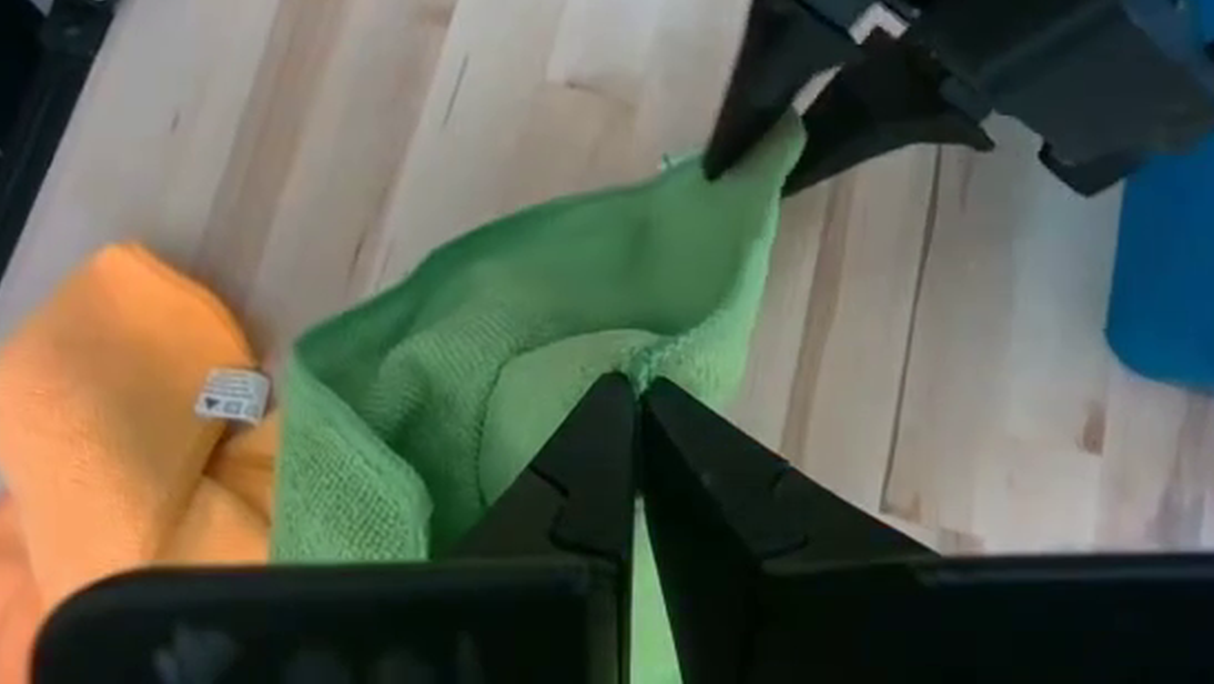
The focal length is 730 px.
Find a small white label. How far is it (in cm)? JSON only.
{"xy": [234, 396], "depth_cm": 27.5}
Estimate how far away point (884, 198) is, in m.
0.316
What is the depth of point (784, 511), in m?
0.066
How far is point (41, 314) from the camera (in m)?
0.272
